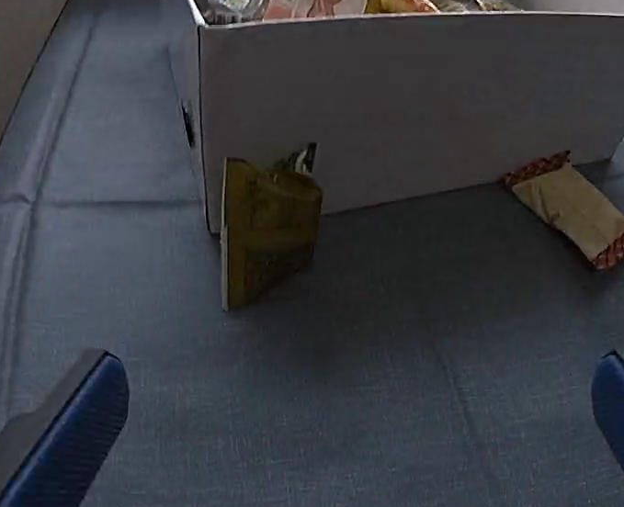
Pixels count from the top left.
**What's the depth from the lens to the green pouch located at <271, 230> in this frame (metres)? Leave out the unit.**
0.255

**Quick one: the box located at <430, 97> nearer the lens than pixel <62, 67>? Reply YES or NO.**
YES

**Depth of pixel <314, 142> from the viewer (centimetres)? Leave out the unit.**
26.1

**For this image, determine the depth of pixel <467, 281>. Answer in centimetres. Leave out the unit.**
28.6

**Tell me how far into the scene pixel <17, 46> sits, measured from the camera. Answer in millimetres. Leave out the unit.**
518

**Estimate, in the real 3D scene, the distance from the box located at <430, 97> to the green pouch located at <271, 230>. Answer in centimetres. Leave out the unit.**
9.9

